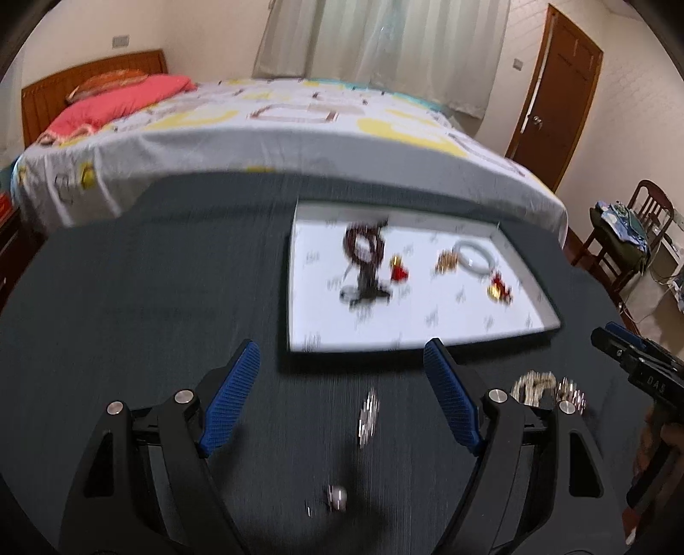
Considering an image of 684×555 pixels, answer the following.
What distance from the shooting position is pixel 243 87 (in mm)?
1033

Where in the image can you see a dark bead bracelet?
(364,248)

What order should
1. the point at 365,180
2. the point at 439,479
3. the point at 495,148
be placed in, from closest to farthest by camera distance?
1. the point at 439,479
2. the point at 365,180
3. the point at 495,148

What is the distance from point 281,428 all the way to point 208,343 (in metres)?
0.096

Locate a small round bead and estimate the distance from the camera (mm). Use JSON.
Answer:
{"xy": [338, 498], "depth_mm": 125}

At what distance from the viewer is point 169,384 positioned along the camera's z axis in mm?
167

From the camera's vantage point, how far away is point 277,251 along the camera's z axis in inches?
11.76

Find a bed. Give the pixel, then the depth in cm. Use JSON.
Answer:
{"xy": [299, 124], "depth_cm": 49.4}

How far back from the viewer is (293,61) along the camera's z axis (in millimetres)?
1302

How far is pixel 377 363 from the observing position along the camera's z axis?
0.700 feet

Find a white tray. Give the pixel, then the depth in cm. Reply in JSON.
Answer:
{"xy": [527, 276], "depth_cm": 31.4}

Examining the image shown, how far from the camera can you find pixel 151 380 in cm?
16.4

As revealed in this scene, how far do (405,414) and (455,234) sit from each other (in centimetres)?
29.0

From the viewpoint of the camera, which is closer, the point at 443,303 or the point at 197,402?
the point at 197,402

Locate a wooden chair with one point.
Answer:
(614,246)

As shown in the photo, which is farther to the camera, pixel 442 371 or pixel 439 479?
pixel 439 479

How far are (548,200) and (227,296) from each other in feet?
2.463

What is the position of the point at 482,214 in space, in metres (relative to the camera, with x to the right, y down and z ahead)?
(0.293, -0.127, 0.488)

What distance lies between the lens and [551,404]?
0.194m

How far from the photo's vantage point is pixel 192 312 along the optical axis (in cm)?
22.0

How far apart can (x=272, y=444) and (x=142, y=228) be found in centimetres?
33.1

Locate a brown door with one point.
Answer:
[560,94]

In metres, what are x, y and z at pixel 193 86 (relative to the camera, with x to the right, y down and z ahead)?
(-0.870, -1.108, 1.058)
